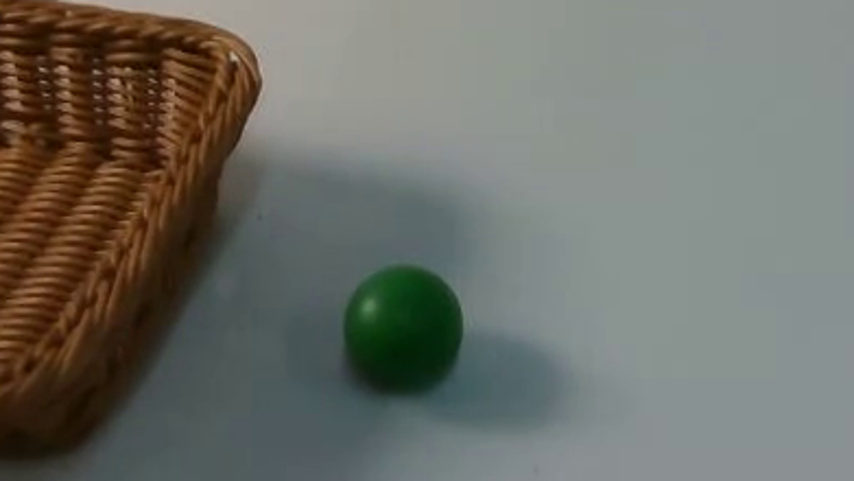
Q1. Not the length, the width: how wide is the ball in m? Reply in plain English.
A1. Around 0.043 metres, I'd say.

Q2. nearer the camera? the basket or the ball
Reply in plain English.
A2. The ball is closer.

